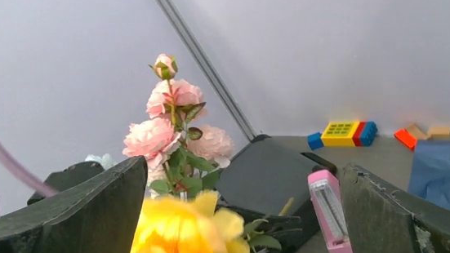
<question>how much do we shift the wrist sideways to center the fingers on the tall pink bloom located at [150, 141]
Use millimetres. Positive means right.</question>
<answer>-113</answer>
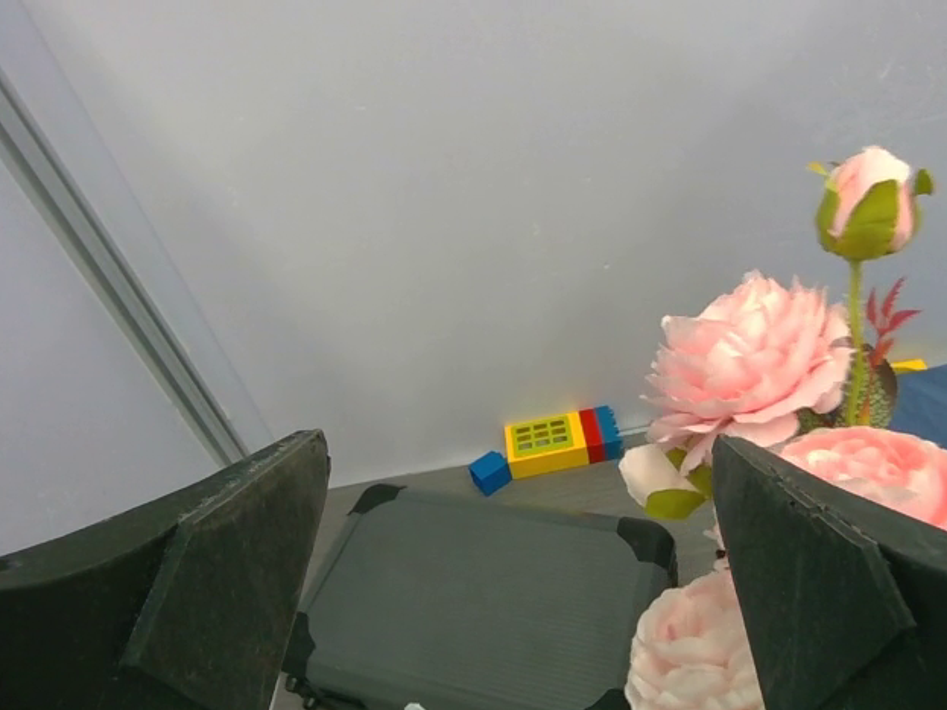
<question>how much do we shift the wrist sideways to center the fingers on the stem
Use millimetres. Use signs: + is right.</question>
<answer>103</answer>
